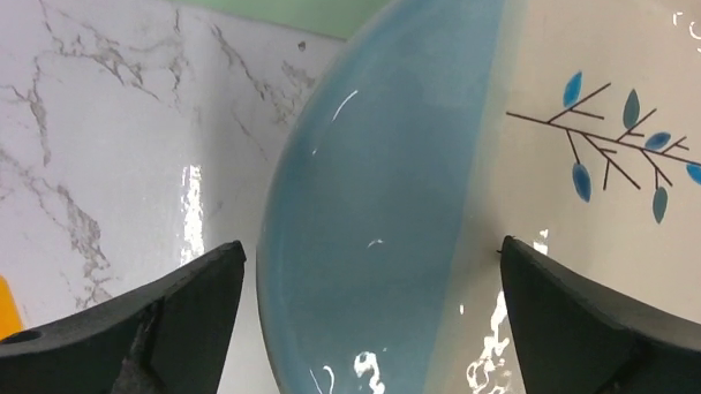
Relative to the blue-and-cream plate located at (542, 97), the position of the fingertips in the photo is lower.
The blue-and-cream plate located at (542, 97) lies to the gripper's right.
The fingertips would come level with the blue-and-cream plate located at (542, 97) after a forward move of 4 cm.
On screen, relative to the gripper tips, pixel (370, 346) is lower.
